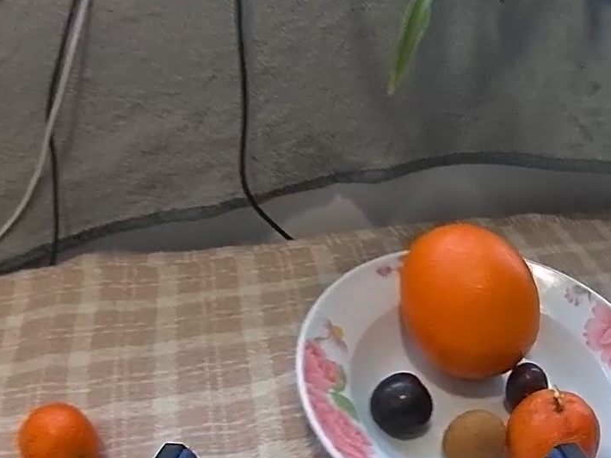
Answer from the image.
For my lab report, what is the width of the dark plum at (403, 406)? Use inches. 1.0
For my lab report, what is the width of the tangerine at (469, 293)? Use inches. 2.5
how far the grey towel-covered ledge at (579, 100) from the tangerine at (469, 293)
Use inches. 8.8
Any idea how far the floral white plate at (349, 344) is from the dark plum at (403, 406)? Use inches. 1.7
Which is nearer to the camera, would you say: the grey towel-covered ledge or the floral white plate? floral white plate
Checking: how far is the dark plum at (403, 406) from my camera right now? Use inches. 8.8
